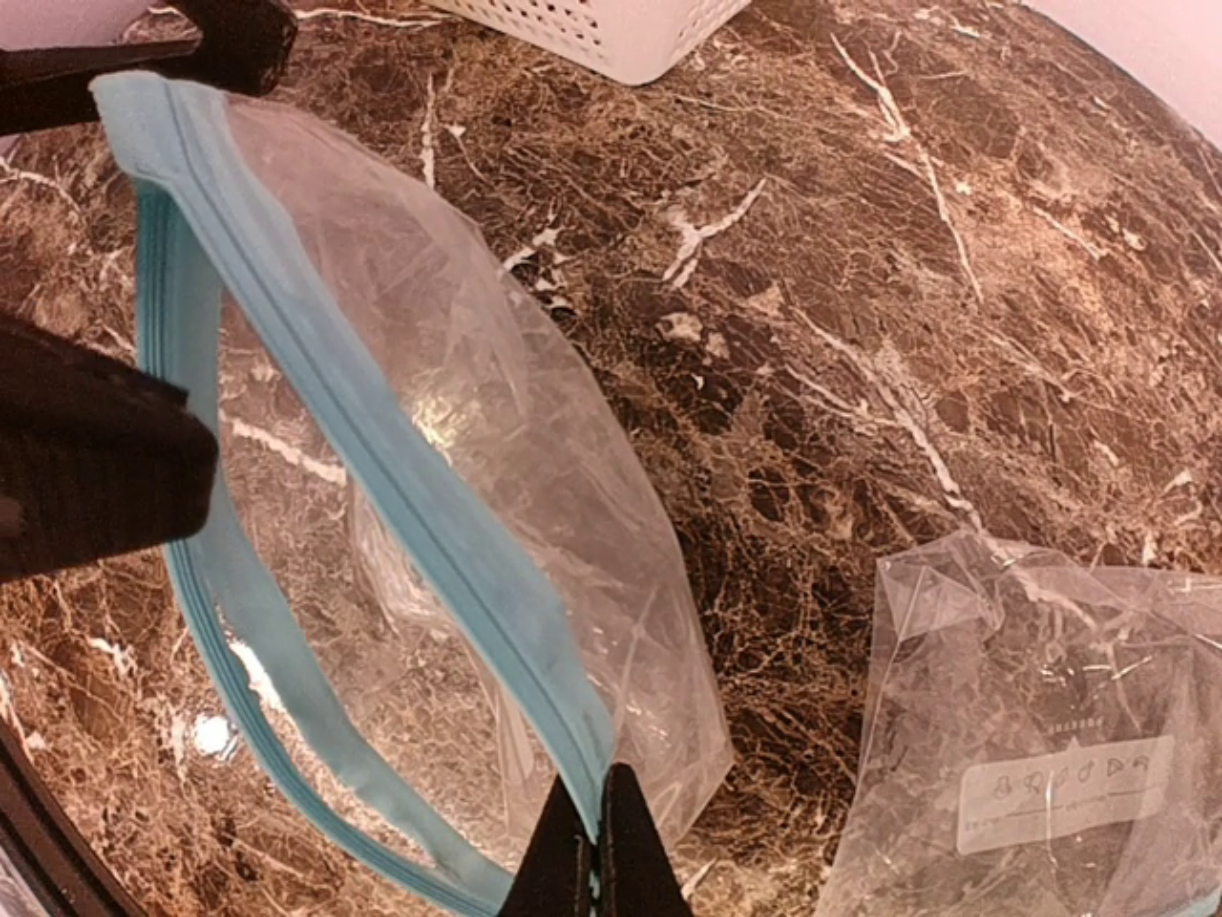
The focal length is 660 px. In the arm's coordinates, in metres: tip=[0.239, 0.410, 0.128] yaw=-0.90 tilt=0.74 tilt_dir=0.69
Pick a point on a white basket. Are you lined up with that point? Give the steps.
White basket: at (631, 39)
Going straight down, the gripper lands at: (605, 719)
Offset right in the picture ≈ 0.014 m
Offset up in the picture ≈ 0.253 m
Picture right, in the arm's axes = (cos(yaw), sin(yaw)) = (cos(-0.90), sin(-0.90)) = (0.622, -0.783)
Picture up, in the arm's axes = (-sin(yaw), cos(yaw)) = (0.783, 0.622)
Move = offset right × picture right + offset up × picture up = 0.014 × (0.622, -0.783) + 0.253 × (0.783, 0.622) = (0.207, 0.146) m
Target = tip + move = (0.239, 0.410) + (0.207, 0.146) = (0.446, 0.556) m
Distance to move = √(0.207² + 0.146²) = 0.253 m
Lined up (within 0.02 m)? 0.253 ≥ 0.02, so no
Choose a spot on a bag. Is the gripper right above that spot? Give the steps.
Bag: at (1041, 734)
Going straight down, the gripper lands at: (605, 719)
Offset right in the picture ≈ 0.165 m
Offset up in the picture ≈ -0.022 m
Picture right, in the arm's axes = (cos(yaw), sin(yaw)) = (cos(-0.90), sin(-0.90)) = (0.622, -0.783)
Picture up, in the arm's axes = (-sin(yaw), cos(yaw)) = (0.783, 0.622)
Move = offset right × picture right + offset up × picture up = 0.165 × (0.622, -0.783) + (-0.022) × (0.783, 0.622) = (0.085, -0.143) m
Target = tip + move = (0.239, 0.410) + (0.085, -0.143) = (0.324, 0.267) m
Distance to move = √(0.085² + (-0.143)²) = 0.166 m
Lined up (within 0.02 m)? 0.166 ≥ 0.02, so no
